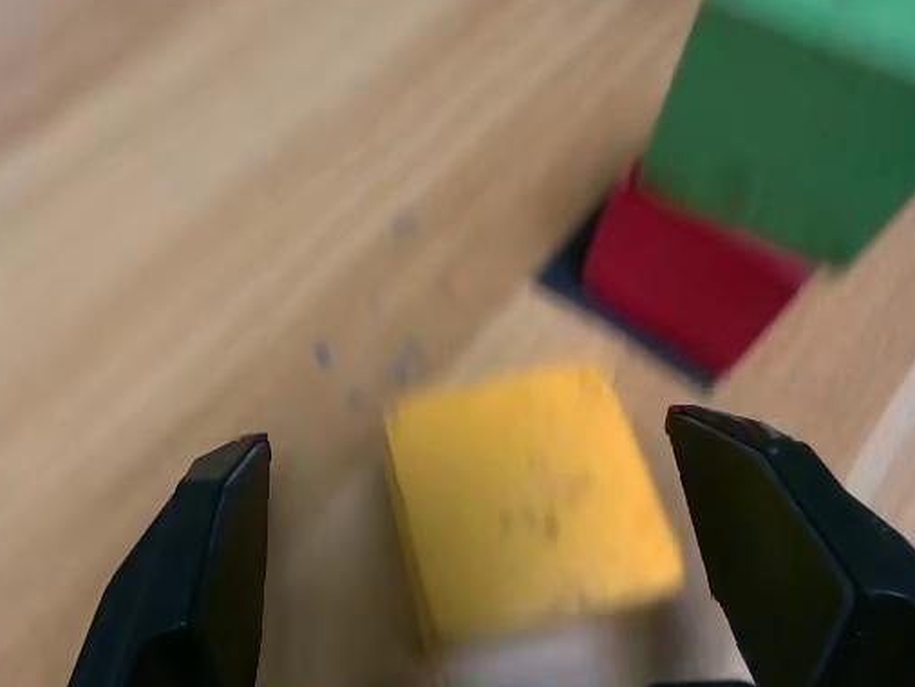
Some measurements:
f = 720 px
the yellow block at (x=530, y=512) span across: 4.1 centimetres
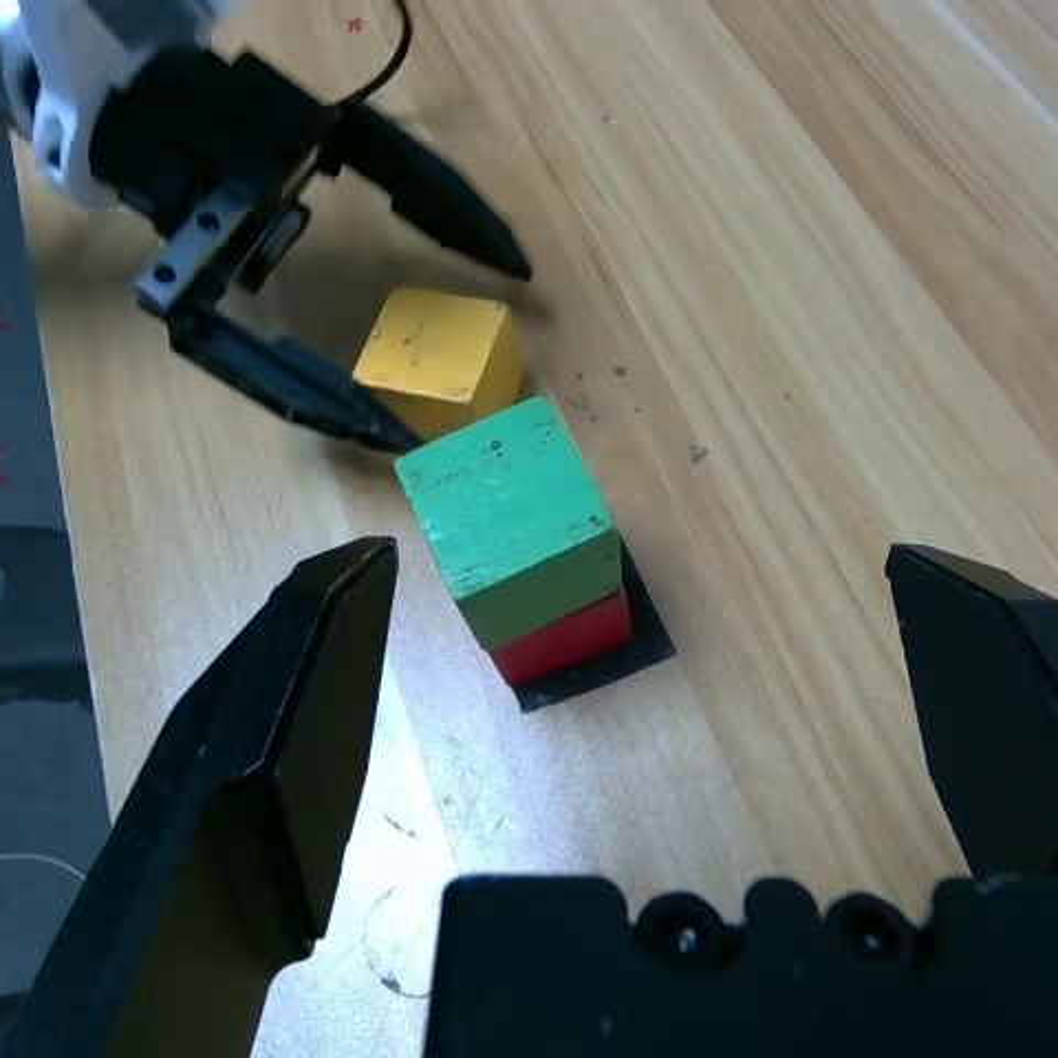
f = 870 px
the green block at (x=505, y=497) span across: 4.1 centimetres
